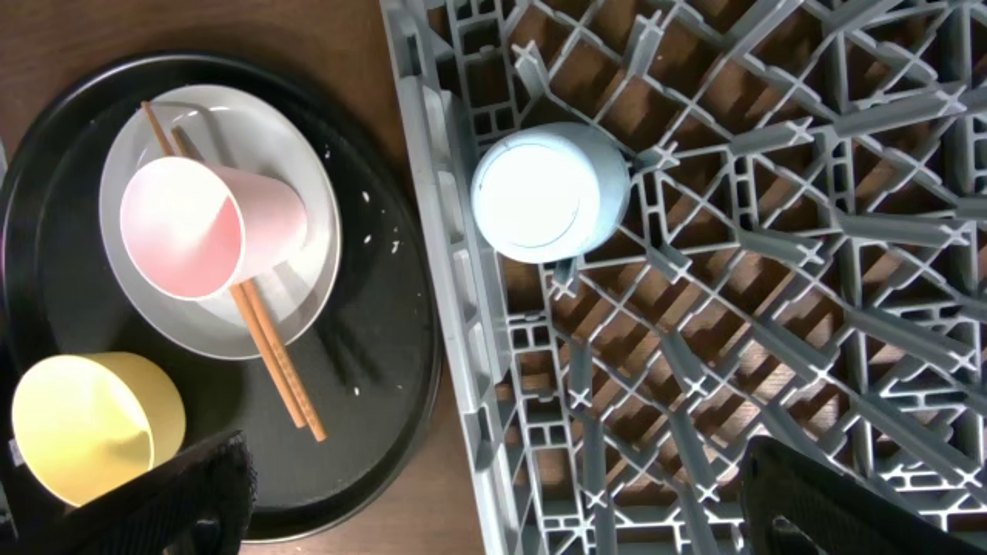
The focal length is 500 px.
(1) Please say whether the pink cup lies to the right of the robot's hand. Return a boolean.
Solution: false
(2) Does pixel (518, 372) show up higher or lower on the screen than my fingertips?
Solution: Pixel (518, 372) is higher in the image.
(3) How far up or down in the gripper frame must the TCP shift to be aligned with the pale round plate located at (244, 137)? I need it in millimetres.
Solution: In the end effector frame, the vertical misalignment between the approach axis and the pale round plate is 16 mm up.
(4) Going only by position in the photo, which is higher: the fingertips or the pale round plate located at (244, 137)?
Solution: In the photo, the pale round plate located at (244, 137) appears higher than the fingertips.
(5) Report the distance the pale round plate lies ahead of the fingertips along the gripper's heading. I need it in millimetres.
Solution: Projected onto the approach axis, the distance from the fingertips to the pale round plate comes to 278 mm.
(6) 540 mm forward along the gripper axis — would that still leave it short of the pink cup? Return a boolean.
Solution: false
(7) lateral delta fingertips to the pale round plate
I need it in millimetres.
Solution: Taken left-right from the claw, the pale round plate is located 170 mm left.
